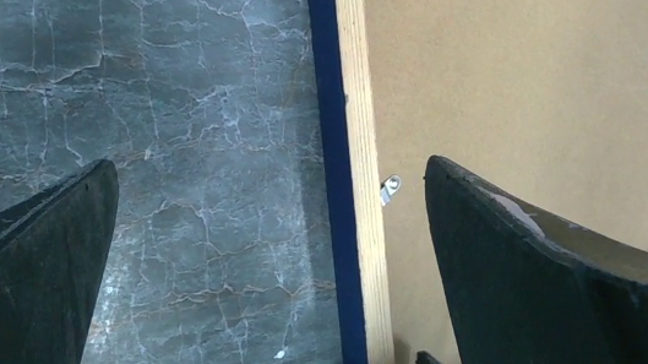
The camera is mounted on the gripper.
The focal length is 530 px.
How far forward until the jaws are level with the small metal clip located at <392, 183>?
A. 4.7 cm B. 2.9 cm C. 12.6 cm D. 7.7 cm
A
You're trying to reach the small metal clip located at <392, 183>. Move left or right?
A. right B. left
A
